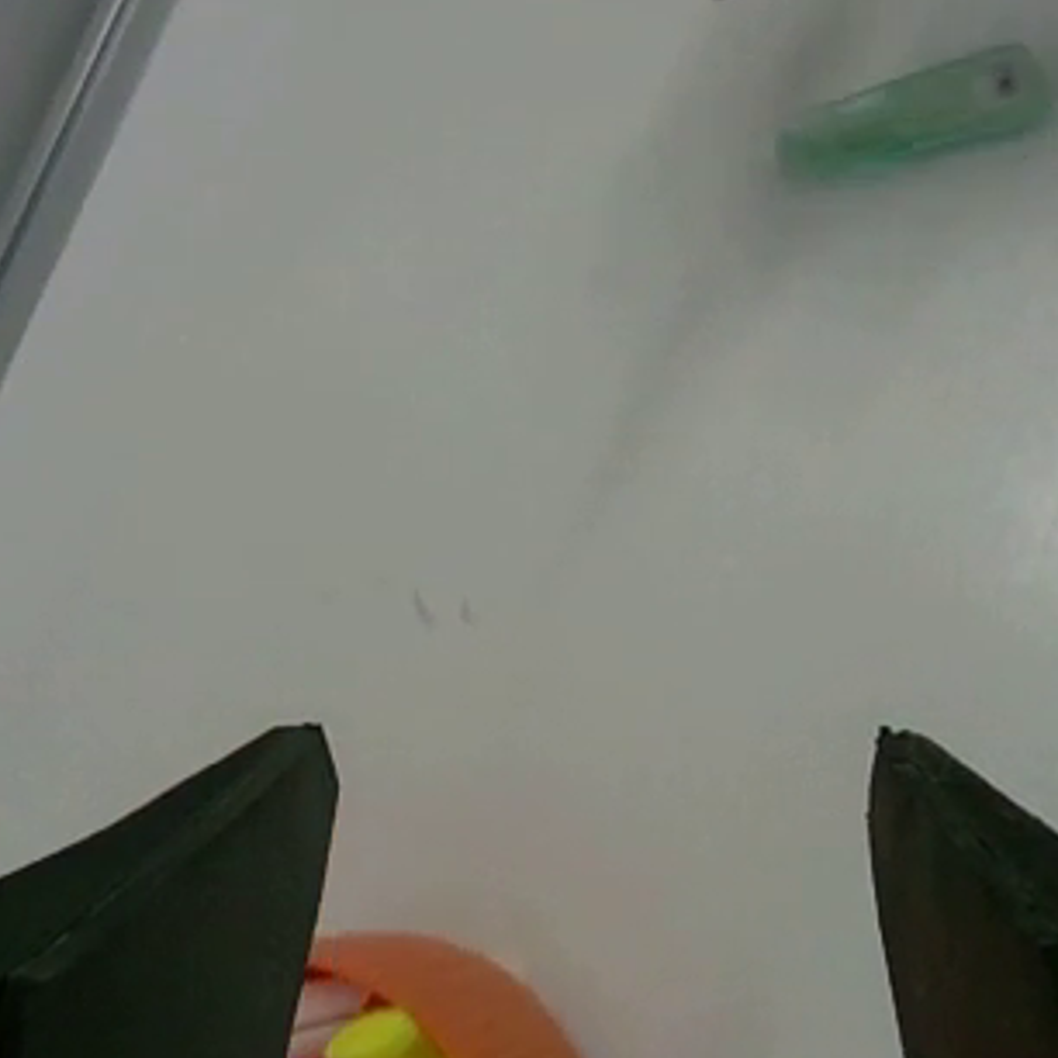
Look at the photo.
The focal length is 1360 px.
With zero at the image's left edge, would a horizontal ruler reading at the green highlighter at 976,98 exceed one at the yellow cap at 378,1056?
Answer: Yes.
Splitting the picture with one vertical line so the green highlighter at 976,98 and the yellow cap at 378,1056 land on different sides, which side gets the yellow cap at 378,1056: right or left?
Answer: Left.
